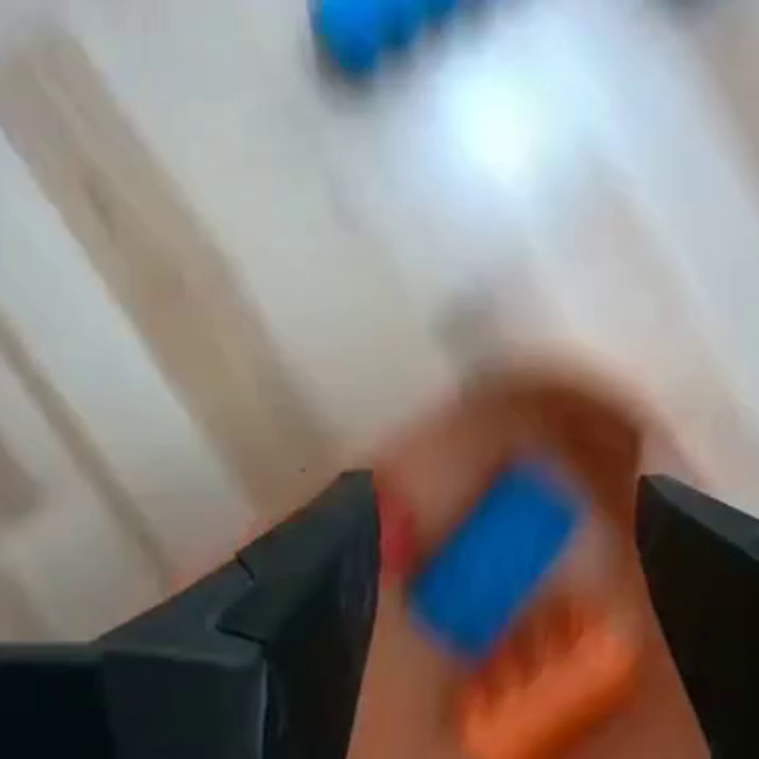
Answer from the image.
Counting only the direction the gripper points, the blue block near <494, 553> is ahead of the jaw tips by 114 millimetres.
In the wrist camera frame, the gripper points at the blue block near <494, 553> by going down.
